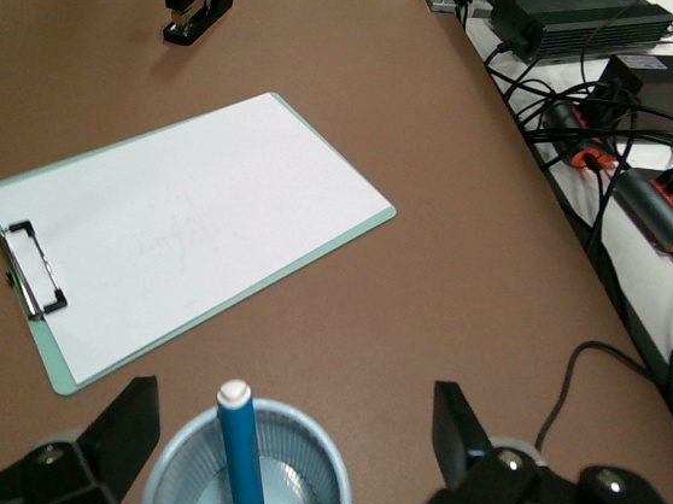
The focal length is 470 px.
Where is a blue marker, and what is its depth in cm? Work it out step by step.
Pixel: (235, 443)
Endpoints: (225, 446), (257, 442)
Size in pixels = sqrt((257 - 225)^2 + (446 - 442)^2) = 32 px
Physical size: about 1.5 cm
Depth = focal length * physical size / size in pixels = 470 * 1.5 / 32 = 22.0 cm
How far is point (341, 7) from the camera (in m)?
0.706
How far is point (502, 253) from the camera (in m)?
0.431
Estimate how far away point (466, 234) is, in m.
0.440
